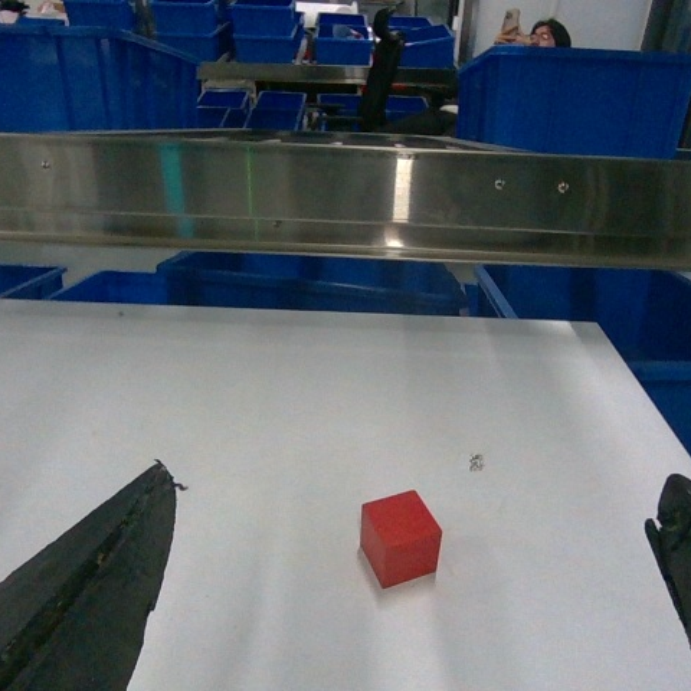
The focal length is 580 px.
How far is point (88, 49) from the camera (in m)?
0.923
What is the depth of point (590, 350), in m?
0.575
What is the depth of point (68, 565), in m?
0.073
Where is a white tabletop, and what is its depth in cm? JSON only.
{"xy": [108, 390], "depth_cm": 48.6}
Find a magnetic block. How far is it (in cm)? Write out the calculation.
Position in the image: (402, 537)
Edges: (387, 497), (414, 579)
Apparent span = √((414 - 387)² + (579 - 497)²) = 86 px
Actual span ≈ 4.8 cm
Distance from the camera = focal length × actual span / apparent span = 580 × 4.8 / 86 = 32.4 cm
